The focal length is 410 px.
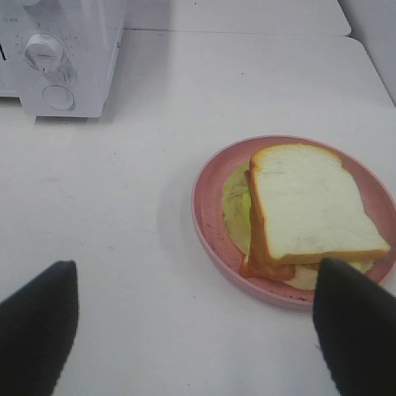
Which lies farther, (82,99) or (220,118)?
(220,118)

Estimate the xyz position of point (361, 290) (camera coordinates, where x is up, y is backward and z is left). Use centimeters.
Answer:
(-2.2, -9.7, -3.8)

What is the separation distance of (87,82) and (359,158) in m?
0.340

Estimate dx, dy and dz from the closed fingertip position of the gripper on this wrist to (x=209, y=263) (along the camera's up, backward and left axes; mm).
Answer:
(-37, -282, -12)

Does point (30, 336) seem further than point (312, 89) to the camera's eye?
No

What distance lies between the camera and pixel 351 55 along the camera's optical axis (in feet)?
2.164

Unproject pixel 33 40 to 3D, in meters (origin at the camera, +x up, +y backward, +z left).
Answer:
(0.161, -0.418, 0.168)

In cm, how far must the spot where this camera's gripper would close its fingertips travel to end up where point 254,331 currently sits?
26.3

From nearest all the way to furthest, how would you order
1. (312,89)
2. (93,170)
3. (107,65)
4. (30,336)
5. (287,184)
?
(30,336), (287,184), (93,170), (107,65), (312,89)

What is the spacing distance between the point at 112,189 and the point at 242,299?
7.37 inches

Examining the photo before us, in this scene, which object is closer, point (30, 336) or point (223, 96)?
point (30, 336)

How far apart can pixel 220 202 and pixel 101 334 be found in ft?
0.564

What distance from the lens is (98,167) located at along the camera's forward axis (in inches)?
18.87

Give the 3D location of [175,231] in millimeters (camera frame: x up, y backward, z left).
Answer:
(-34, -426, 23)

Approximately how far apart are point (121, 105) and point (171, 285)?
277 mm

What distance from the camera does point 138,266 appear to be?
1.307ft

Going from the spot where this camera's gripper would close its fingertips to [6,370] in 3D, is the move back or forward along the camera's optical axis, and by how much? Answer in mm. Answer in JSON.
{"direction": "back", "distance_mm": 43}

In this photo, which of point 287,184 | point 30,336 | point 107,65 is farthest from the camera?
point 107,65

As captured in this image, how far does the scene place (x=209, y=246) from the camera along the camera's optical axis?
1.263 ft

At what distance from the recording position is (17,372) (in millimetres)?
83

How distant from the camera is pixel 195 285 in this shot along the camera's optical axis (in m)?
0.389

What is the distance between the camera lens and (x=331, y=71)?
0.627 meters

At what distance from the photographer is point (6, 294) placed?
1.235 ft

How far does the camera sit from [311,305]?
1.187 ft

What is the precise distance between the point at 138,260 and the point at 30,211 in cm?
13.1

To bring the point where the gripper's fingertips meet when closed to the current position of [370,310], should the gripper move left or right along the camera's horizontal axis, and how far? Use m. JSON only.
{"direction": "right", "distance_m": 0.037}

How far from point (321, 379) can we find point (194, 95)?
15.21 inches
